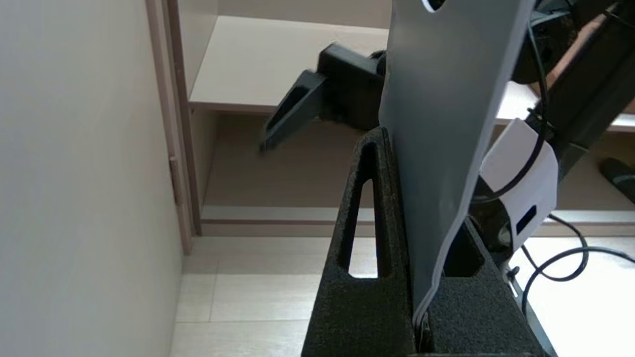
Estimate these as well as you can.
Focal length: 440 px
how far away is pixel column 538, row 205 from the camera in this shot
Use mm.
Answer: 488 millimetres.
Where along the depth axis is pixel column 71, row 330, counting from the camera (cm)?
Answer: 47.5 centimetres.
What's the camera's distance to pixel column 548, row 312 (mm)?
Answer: 1067 millimetres.
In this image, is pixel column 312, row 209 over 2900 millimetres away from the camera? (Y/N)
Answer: N.
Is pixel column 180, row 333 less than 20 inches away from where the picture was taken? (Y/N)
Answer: N.
